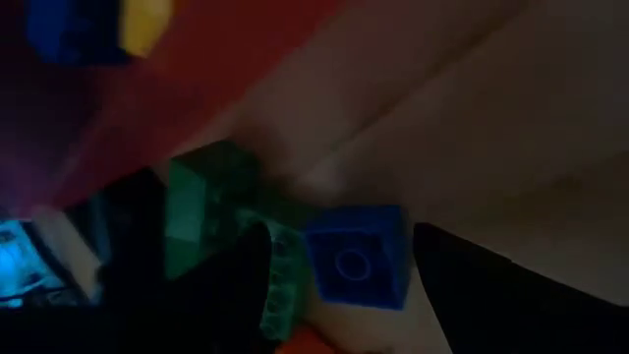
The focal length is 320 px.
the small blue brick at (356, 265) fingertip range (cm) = 1.7
